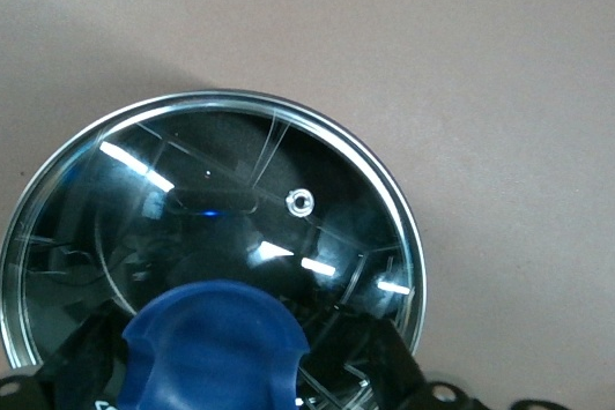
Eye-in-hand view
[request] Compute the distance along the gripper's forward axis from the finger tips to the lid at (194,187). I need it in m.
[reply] 0.057m
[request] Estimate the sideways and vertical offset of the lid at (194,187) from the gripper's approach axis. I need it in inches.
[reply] 1.0in left, 2.0in up
